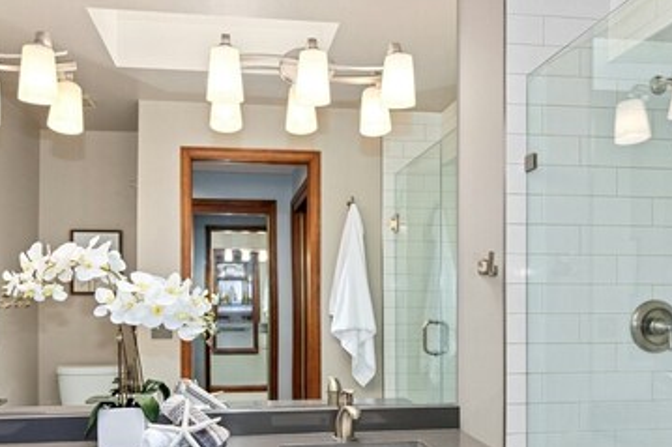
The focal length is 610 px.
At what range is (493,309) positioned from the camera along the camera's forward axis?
209cm

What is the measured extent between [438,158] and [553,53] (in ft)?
1.78

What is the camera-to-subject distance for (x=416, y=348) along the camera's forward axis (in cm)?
206

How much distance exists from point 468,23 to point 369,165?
585mm

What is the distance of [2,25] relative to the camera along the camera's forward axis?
1.90 meters

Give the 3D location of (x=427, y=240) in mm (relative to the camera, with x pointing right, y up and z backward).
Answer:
(302, -62, -2086)

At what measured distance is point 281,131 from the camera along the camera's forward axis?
204cm

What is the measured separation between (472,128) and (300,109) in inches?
23.0

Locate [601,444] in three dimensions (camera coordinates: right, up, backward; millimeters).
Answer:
(877, -736, -2036)

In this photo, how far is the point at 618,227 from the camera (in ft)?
6.67

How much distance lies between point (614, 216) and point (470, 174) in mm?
467

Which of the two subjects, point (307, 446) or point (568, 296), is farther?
point (568, 296)

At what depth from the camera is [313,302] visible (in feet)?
6.52

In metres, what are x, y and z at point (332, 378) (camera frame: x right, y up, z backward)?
(-0.01, -0.51, -1.97)

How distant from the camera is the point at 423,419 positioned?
200 cm

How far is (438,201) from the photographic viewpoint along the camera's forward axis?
2122 mm

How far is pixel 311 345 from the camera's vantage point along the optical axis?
1.98 meters

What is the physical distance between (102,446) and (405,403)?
0.97 meters

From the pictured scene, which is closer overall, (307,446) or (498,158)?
(307,446)

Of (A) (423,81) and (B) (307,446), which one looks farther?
(A) (423,81)

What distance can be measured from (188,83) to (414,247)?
3.00 feet
